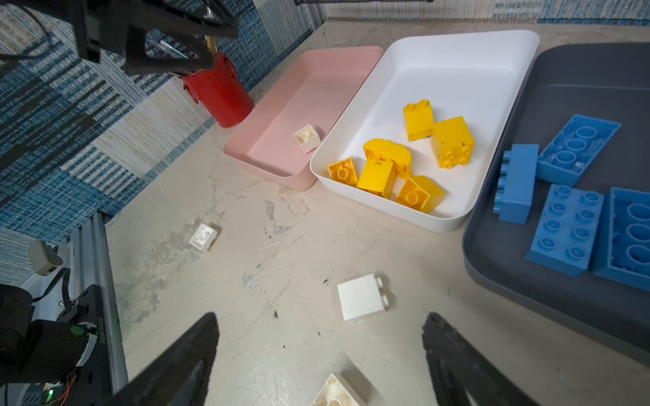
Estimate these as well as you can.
Prompt: Sweeping your eyes across from the left edge, would the white tray at (466, 71) be seen after or before the midpoint?
a. before b. after
Response: b

Prompt: If you cut the photo in half but wanted to keep the part of the dark grey tray at (590, 79), which half would you throw away, right or left?
a. left b. right
Response: a

Prompt: If a pan meant to centre the white tray at (466, 71) went the right way but far too far, which edge of the view would the white tray at (466, 71) drift toward, right or left?
a. right b. left
Response: b

